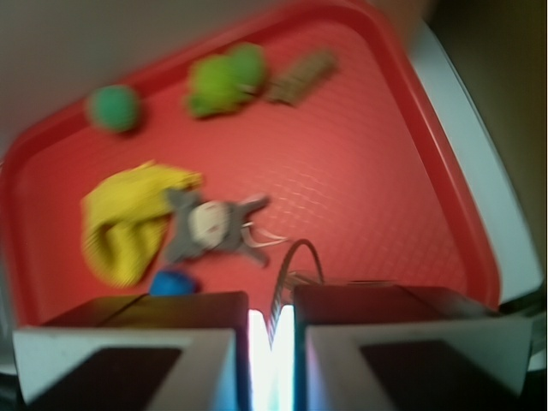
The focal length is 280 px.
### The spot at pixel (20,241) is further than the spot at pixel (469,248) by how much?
0.073 meters

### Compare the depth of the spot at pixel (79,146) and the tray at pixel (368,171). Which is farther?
the spot at pixel (79,146)

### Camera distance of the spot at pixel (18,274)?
0.272 meters

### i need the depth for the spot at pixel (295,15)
0.241 meters

